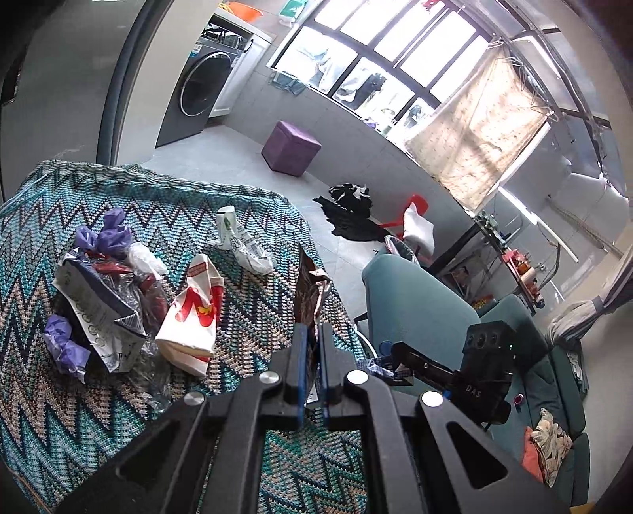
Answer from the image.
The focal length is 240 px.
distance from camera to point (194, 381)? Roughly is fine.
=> 0.2m
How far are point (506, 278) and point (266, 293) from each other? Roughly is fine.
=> 2.4m
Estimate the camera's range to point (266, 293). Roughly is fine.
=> 0.3m
